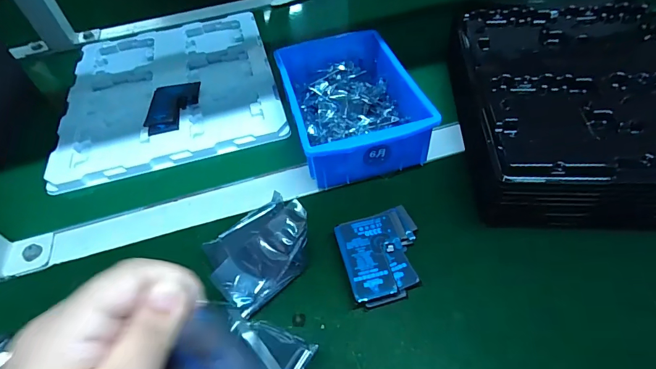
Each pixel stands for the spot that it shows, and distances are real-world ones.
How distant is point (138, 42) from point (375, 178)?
487mm

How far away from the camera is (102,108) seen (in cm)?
52.7

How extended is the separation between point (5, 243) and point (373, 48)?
0.451m

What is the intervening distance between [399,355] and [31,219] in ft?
1.719

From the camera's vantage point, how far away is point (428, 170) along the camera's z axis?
40.5 cm

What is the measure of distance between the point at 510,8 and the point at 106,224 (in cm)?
52.0

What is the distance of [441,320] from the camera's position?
0.298m

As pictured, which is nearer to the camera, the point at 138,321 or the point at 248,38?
the point at 138,321

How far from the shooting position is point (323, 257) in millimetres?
350

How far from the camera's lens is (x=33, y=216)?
1.722 ft

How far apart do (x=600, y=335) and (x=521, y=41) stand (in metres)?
0.324

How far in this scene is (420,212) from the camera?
36.7 centimetres

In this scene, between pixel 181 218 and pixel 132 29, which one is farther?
pixel 132 29

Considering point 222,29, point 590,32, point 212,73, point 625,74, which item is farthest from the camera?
point 222,29

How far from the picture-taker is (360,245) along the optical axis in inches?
13.11

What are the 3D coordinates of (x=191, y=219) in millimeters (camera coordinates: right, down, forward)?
(-139, 36, 390)

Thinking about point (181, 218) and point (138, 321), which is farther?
point (181, 218)

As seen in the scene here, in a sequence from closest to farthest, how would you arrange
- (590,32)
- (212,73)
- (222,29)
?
1. (590,32)
2. (212,73)
3. (222,29)

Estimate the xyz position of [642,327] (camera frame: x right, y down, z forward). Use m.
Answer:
(0.232, 0.106, 0.283)

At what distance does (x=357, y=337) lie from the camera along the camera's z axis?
29.8cm

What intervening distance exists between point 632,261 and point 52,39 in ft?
2.775

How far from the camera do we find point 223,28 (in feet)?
2.111

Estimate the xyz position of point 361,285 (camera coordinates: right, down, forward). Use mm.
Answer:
(27, 82, 309)
